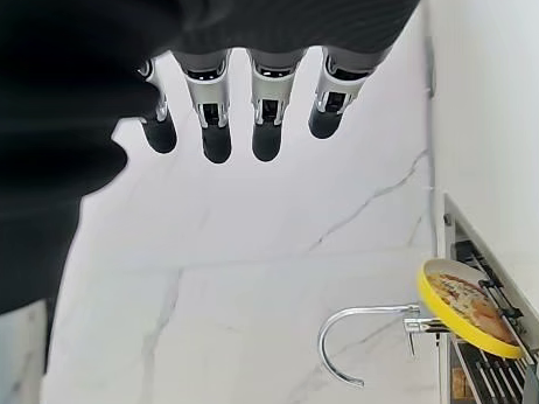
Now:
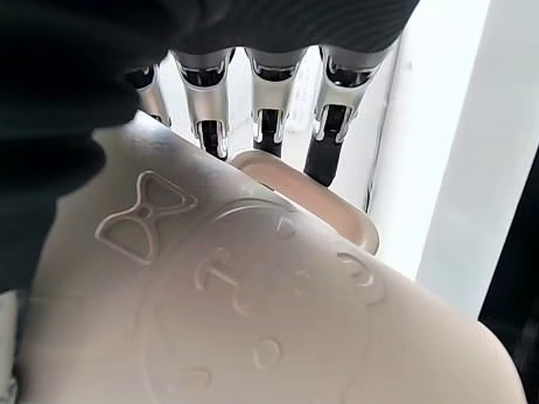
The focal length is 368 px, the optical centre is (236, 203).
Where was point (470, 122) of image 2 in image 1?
out of view
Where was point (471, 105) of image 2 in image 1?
out of view
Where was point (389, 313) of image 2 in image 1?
out of view
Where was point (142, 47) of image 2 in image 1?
on the gripper
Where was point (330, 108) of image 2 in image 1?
on the gripper
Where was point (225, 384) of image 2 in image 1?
out of view
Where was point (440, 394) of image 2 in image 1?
out of view
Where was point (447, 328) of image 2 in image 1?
out of view
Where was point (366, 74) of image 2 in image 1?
on the gripper
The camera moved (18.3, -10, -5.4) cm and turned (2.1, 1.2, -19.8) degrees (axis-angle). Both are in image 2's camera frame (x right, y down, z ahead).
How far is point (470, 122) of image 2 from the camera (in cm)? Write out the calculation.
Same point in image 1: out of view, so can't triangulate
Depth by eye ≈ 16.2 cm
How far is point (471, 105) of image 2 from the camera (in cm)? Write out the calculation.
Same point in image 1: out of view, so can't triangulate
Depth by eye ≈ 15.8 cm
